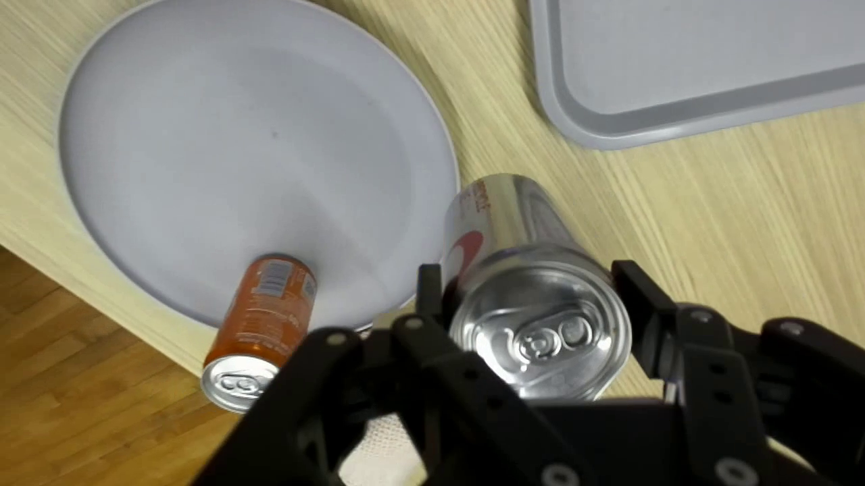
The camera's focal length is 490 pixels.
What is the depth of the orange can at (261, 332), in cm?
33.6
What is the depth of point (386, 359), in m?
0.115
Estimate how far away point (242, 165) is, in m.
0.339
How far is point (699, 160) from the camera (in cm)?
36.1
